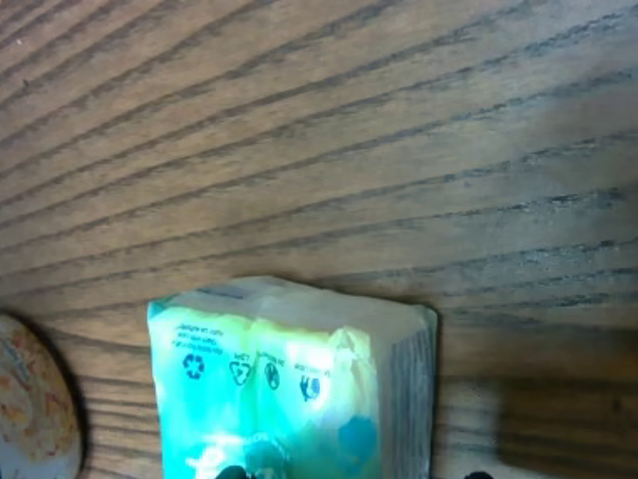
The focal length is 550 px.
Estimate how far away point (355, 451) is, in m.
0.09
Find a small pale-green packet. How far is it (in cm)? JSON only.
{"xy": [297, 365], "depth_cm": 8.8}
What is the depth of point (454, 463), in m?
0.11
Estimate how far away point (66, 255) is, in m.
0.15
